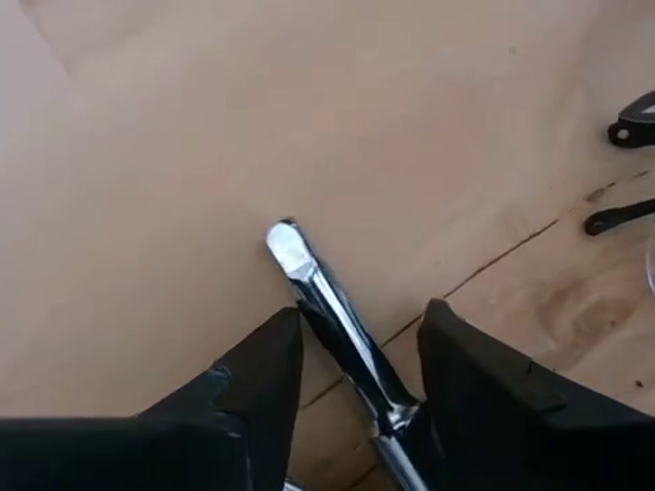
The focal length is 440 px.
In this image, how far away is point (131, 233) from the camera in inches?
3.96

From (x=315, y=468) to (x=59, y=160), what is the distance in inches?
3.61

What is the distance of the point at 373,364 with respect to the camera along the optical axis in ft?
0.307

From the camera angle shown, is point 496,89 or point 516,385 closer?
point 516,385

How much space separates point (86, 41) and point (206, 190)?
0.048 m

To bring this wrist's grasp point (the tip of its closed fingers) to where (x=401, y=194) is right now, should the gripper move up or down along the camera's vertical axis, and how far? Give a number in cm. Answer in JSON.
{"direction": "up", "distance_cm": 3.3}

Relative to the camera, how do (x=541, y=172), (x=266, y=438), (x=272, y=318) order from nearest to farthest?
(x=266, y=438), (x=272, y=318), (x=541, y=172)

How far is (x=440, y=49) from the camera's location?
117 millimetres

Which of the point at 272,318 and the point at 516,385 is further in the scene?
the point at 272,318

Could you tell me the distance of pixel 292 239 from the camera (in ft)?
0.325

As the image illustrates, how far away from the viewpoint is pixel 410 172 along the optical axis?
0.111 meters

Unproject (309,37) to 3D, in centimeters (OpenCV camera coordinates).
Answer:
(-0.5, -5.3, 11.3)

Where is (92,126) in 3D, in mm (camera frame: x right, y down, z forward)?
(-56, -28, 103)

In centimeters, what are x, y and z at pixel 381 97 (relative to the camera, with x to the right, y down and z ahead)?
(1.4, -3.8, 11.3)

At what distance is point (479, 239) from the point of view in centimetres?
11.0

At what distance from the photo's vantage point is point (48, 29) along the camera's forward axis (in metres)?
0.105

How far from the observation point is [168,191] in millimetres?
103

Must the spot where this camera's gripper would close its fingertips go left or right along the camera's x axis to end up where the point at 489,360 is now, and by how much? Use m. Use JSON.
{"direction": "right", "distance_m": 0.020}

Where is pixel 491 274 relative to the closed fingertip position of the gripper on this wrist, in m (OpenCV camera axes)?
(0.033, -0.013, 0.000)

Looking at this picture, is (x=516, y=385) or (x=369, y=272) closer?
(x=516, y=385)

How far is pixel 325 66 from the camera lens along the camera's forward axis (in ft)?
0.369

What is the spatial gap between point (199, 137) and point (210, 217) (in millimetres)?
20

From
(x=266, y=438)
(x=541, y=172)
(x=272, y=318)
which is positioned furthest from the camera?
(x=541, y=172)

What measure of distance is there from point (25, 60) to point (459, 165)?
0.357 feet

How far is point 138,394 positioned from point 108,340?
0.045ft

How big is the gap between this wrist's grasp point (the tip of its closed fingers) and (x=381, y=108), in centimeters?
5.5

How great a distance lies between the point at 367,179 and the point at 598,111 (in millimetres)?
67
